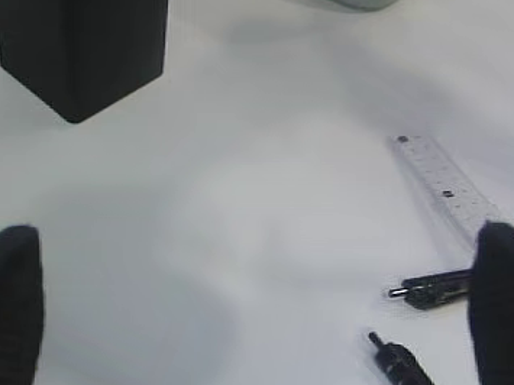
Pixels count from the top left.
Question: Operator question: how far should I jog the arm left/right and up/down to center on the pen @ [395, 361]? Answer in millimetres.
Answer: 65 to the right, 156 down

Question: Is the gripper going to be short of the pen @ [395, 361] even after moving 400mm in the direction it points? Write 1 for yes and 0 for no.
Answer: 0

